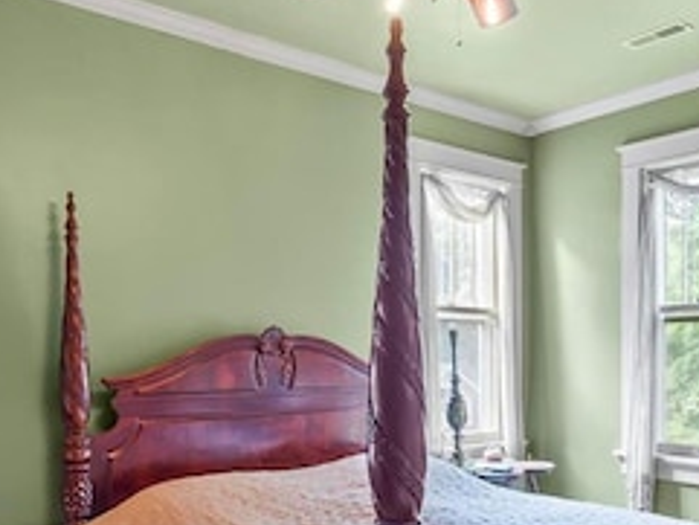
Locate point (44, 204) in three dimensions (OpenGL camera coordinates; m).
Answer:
(-1.22, 0.21, -3.33)

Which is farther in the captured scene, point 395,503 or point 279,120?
point 279,120

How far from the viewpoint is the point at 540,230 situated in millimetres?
5065

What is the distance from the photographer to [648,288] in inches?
171

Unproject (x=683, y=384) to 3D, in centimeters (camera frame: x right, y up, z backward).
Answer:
(191, -70, -418)

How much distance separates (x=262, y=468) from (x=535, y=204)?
264 centimetres

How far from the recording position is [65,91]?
3.45 metres

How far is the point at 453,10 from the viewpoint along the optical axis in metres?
3.55

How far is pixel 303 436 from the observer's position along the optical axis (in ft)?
12.2

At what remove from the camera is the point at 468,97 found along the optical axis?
15.4 feet

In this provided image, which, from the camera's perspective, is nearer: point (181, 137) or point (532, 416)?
point (181, 137)

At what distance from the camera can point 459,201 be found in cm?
479

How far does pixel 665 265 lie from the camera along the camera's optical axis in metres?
4.36

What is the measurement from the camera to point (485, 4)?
2.38 meters

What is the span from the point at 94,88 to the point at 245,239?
907 mm

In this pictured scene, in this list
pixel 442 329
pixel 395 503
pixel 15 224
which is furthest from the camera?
pixel 442 329

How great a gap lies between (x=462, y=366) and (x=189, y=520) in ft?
7.57

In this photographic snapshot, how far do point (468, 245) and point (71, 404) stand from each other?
266 cm

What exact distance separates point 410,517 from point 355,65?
3212 millimetres

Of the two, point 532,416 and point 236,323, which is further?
point 532,416

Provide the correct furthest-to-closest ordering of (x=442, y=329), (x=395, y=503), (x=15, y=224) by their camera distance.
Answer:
(x=442, y=329) > (x=15, y=224) > (x=395, y=503)

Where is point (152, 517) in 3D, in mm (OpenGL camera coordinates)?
(-732, -973, -2874)

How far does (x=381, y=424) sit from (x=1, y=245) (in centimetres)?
228
